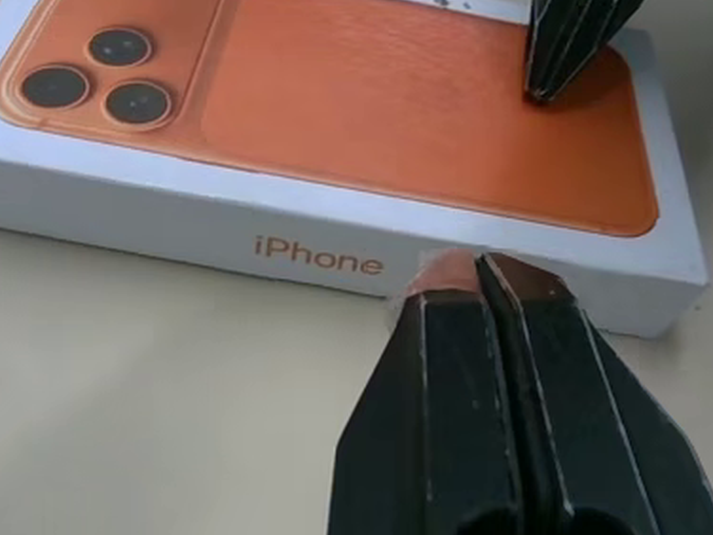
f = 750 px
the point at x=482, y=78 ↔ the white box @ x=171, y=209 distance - 8.8 cm
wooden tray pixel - not found
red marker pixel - not in view
